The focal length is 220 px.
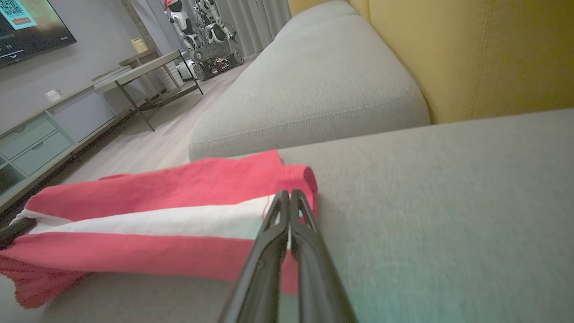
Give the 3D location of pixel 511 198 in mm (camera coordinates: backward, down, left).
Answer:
(-148, 13, -156)

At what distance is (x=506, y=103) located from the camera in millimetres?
310

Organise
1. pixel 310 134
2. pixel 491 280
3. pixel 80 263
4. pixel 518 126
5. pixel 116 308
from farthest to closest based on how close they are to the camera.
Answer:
1. pixel 310 134
2. pixel 518 126
3. pixel 116 308
4. pixel 80 263
5. pixel 491 280

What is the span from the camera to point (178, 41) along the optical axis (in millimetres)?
3343

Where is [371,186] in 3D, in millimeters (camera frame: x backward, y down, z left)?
(-194, 7, -75)

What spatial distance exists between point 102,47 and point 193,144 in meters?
2.936

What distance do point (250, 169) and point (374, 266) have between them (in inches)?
5.82

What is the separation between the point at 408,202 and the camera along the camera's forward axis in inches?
6.70

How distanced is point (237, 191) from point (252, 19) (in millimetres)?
3682

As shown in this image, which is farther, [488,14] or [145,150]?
[145,150]

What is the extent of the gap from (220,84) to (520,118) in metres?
2.661

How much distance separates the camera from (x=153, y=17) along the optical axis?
3086 mm

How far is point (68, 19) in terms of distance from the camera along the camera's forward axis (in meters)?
2.065

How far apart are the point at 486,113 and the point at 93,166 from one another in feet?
7.638

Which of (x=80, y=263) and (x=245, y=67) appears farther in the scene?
(x=245, y=67)

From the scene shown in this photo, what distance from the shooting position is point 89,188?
22.0cm

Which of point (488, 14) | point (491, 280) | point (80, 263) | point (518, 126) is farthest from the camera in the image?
point (488, 14)

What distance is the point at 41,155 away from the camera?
5.191 feet

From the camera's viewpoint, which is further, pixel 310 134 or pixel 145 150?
pixel 145 150

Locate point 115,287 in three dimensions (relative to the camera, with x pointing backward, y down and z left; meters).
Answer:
(-0.195, 0.099, 0.156)

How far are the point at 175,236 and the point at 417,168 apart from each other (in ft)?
0.666

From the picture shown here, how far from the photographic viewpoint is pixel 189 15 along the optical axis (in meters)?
3.015

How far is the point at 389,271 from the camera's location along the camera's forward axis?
13.5 centimetres
